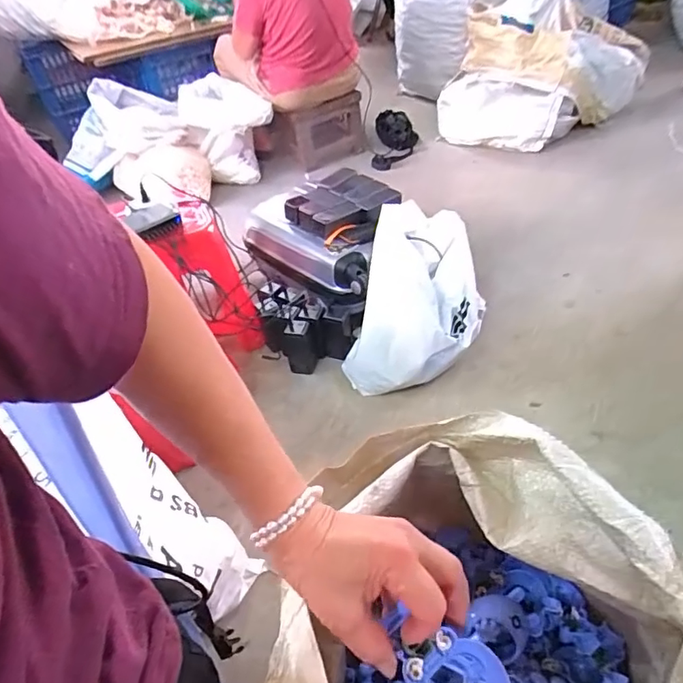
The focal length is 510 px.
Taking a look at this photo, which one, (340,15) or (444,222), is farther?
(340,15)

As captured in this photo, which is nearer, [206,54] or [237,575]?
[237,575]

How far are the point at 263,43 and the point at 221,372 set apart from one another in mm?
1975

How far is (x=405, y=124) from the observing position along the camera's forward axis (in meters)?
2.283

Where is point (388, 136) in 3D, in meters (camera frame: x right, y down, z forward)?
(0.201, -0.866, 2.294)

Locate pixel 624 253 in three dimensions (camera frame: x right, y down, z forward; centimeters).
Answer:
(81.9, -24.9, 151.5)

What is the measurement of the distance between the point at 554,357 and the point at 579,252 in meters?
0.451

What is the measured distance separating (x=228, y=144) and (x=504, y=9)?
4.241 feet

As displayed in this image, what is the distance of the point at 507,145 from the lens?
2.202 metres

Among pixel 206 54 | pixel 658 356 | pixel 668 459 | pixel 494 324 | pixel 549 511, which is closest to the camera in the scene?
pixel 549 511

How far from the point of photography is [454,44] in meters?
2.391

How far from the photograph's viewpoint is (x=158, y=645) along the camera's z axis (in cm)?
29.2

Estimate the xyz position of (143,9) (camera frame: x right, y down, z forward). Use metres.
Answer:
(-0.785, -1.305, 2.179)

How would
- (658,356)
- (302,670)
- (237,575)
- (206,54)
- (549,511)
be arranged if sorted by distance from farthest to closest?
(206,54) → (658,356) → (237,575) → (549,511) → (302,670)

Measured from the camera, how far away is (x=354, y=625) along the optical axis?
302 mm

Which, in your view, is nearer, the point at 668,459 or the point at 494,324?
the point at 668,459

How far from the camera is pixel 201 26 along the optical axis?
2.171 metres

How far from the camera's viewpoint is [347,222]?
52.46 inches

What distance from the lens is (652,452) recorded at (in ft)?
3.287

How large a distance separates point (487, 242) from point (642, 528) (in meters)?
1.511

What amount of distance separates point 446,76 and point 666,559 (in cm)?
267.0

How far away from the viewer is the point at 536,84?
2.116m

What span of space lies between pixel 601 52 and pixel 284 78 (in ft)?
4.101
